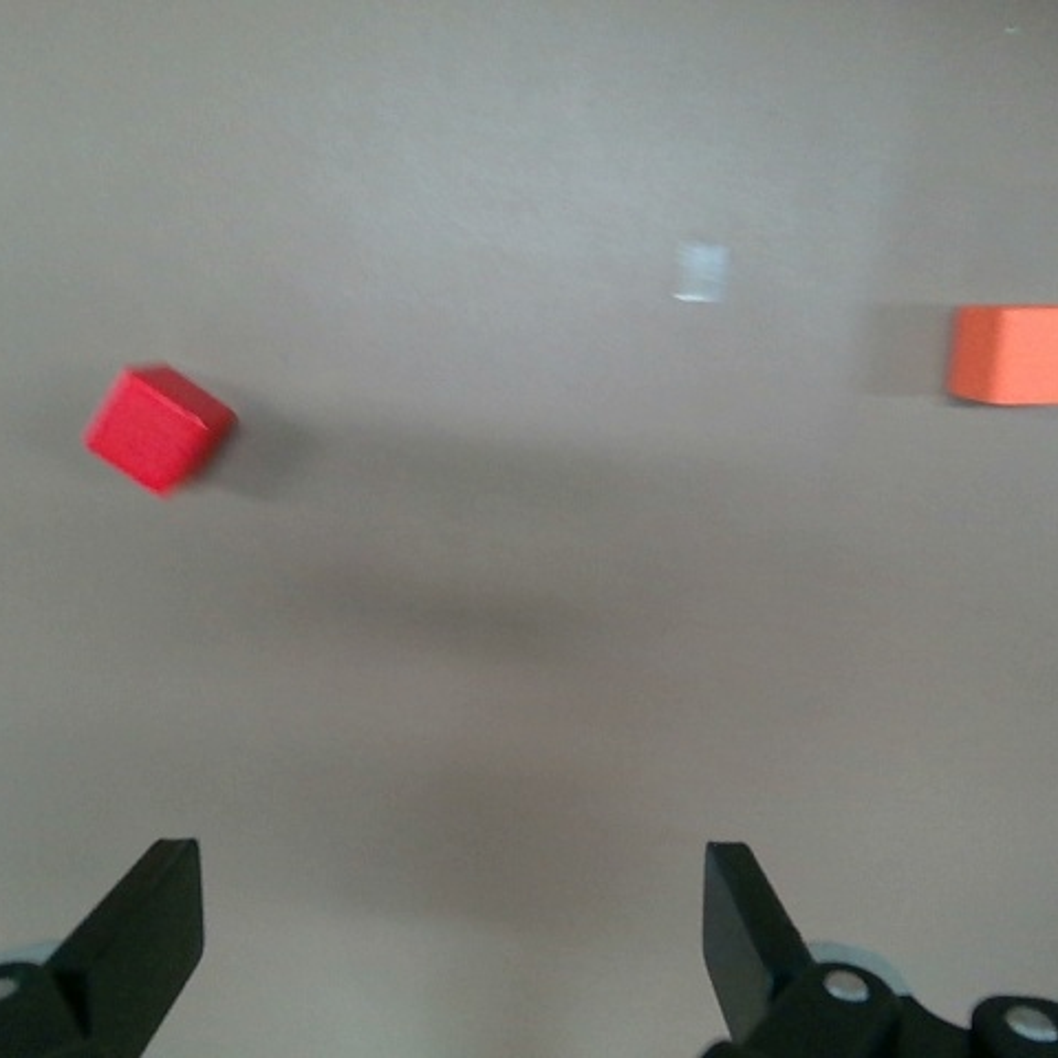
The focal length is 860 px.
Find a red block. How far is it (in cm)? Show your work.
Location: (157, 428)
Opposite edges: (127, 472), (189, 381)
Size in pixels = √((189 − 127)² + (472 − 381)²) = 110 px
Physical size ≈ 5.9 cm
Depth = focal length × physical size ÷ size in pixels = 860 × 5.9 ÷ 110 = 46.1 cm
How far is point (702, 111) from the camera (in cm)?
44.2
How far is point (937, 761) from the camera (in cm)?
55.2
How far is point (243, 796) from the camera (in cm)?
55.4
